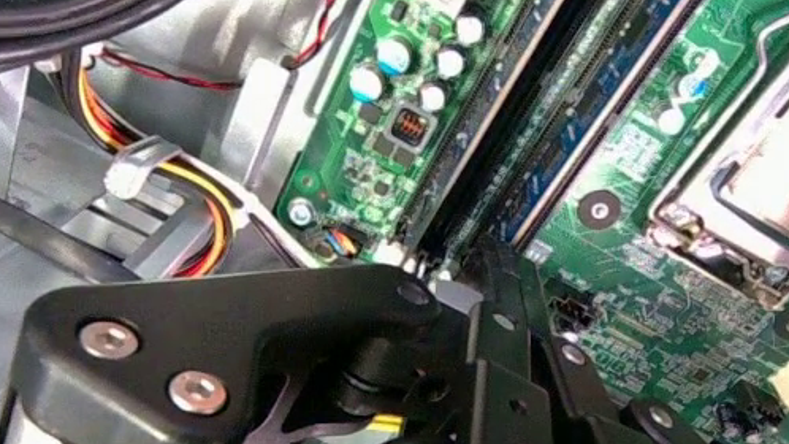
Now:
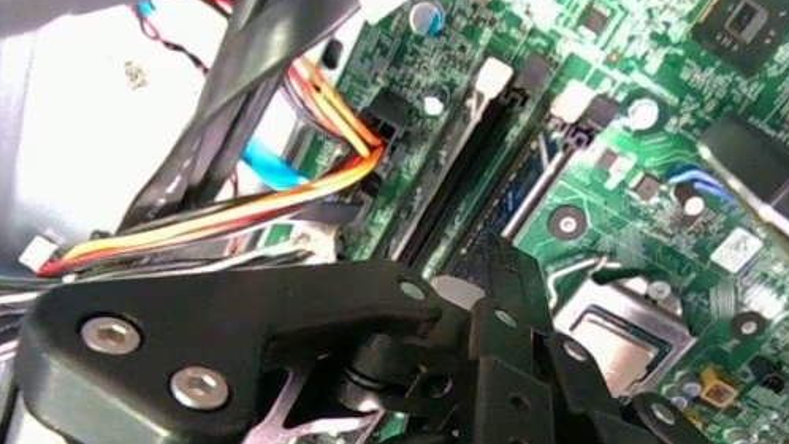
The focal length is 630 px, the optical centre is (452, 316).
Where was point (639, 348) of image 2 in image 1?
out of view
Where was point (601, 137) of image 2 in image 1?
out of view
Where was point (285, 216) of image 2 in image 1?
out of view
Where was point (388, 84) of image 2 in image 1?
out of view
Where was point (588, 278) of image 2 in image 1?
out of view
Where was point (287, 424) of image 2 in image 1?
on the gripper
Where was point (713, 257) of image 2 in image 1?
out of view
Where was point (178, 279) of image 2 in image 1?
on the gripper
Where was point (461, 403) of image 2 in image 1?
on the gripper
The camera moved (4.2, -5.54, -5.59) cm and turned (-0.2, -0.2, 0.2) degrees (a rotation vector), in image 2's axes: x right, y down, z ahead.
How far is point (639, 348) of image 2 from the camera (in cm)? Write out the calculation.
Same point in image 1: out of view, so can't triangulate
Depth ~ 21.3 cm
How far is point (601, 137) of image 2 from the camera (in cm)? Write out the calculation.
Same point in image 1: out of view, so can't triangulate
Depth ~ 18.1 cm
